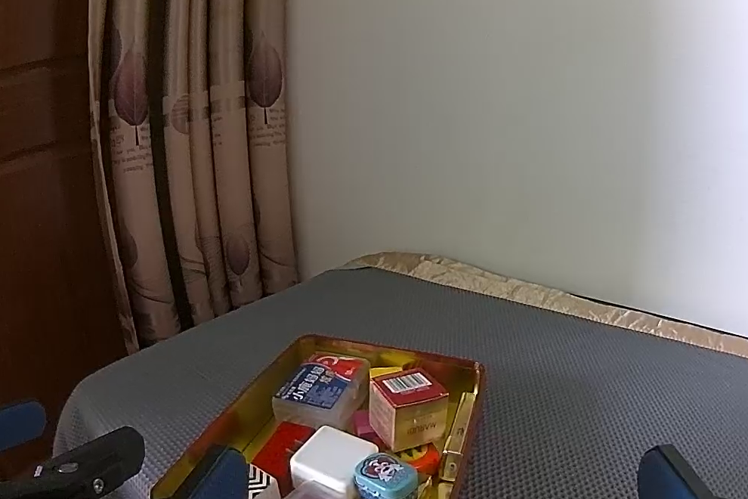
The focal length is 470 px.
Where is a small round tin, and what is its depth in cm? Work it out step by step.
Position in the image: (383, 481)
Edge pixels: (354, 469), (418, 496)
Span in pixels = sqrt((418 - 354)^2 + (496 - 469)^2) = 69 px
Real span ≈ 4.8 cm
Depth = focal length * real span / span in pixels = 470 * 4.8 / 69 = 32.7 cm
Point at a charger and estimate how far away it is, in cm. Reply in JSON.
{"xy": [332, 459], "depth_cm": 31.7}
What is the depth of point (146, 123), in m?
0.635
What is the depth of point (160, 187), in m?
0.709
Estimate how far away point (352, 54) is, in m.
0.772
